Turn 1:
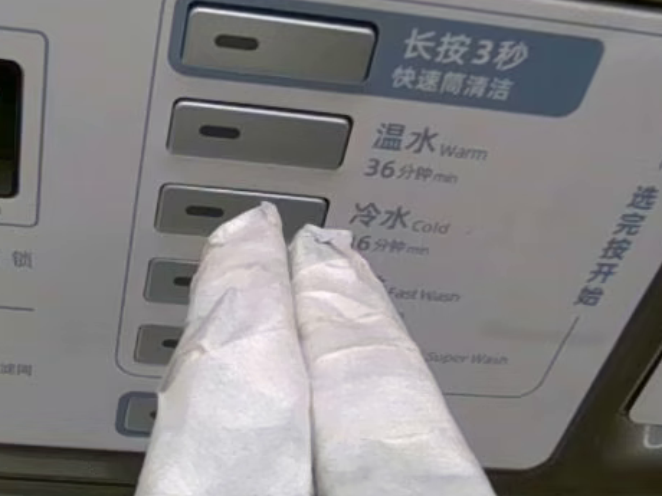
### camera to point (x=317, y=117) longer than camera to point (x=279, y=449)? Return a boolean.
True

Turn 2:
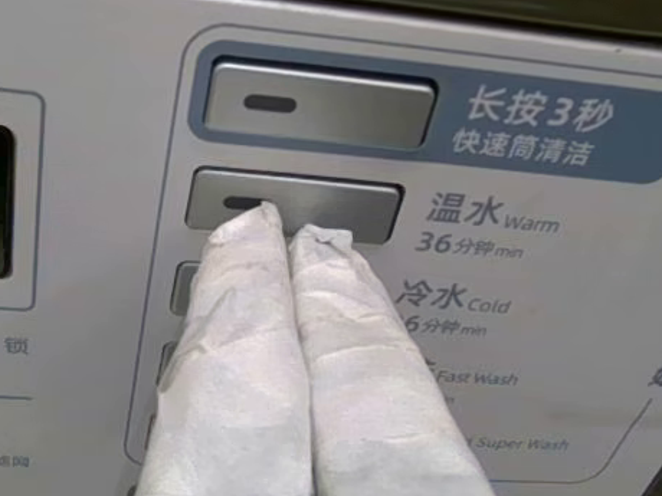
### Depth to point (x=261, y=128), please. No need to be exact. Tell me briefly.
I'd estimate 5 in.

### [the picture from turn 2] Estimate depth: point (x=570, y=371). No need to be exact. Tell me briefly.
That's 6 in.

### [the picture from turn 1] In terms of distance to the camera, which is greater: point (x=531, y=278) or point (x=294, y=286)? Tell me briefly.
My answer is point (x=531, y=278).

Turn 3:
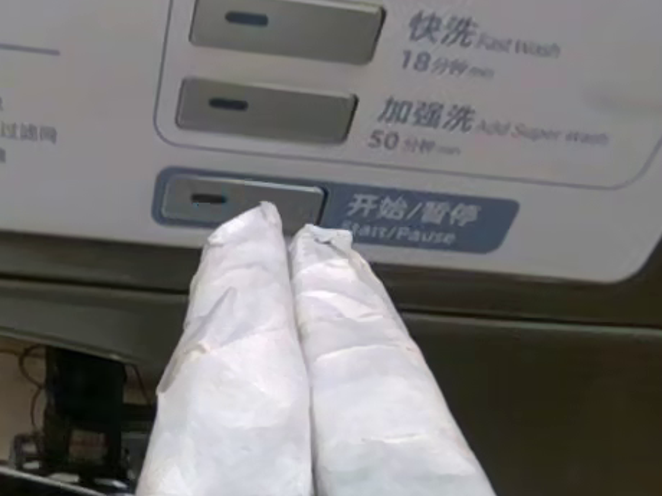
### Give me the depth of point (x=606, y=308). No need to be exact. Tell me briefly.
Depth: 8 in.

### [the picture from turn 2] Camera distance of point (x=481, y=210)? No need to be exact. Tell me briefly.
It's 5 in away.

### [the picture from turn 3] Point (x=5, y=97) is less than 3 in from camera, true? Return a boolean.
False

